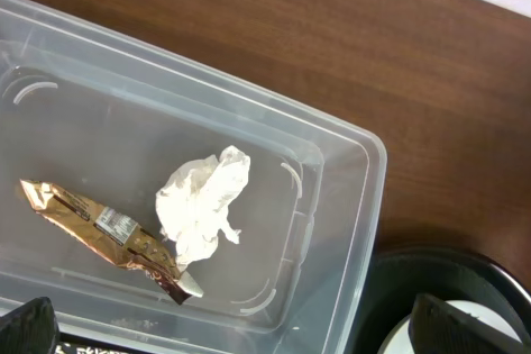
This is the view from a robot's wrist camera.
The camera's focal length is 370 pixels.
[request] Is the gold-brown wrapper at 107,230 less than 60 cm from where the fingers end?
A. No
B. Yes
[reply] B.
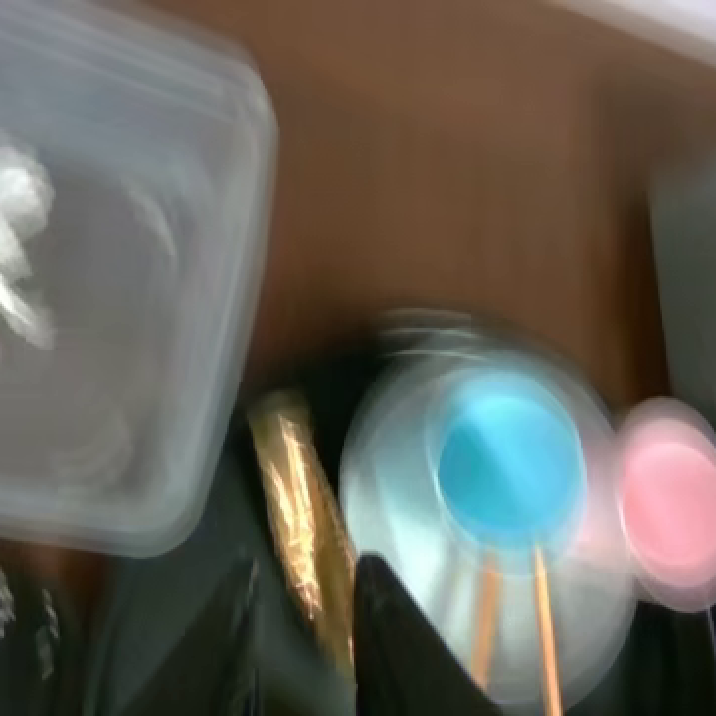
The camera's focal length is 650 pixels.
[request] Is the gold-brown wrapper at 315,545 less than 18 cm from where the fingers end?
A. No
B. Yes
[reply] A.
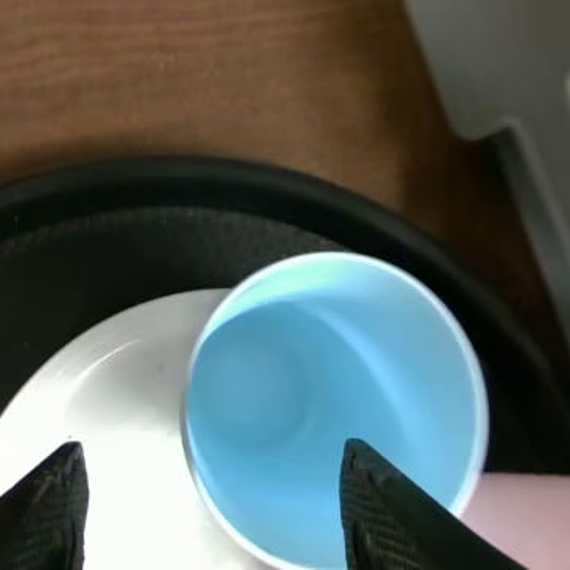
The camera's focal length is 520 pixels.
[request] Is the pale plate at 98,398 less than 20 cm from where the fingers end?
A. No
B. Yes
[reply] B.
